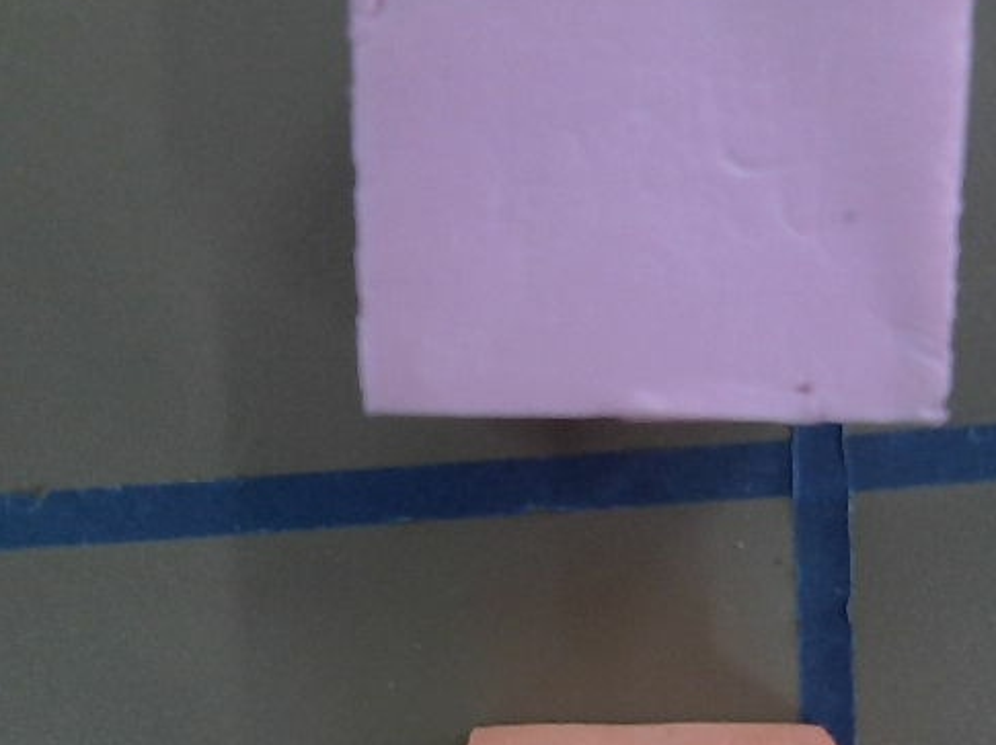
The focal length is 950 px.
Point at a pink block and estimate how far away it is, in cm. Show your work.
Location: (656, 193)
Edges: (358, 198), (960, 198)
Size in pixels = 960 - 358 = 602 px
Physical size ≈ 6.2 cm
Distance = focal length · physical size / size in pixels = 950 · 6.2 / 602 = 9.8 cm
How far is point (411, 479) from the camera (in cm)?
16.1
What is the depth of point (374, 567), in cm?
16.3
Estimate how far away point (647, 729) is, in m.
0.162
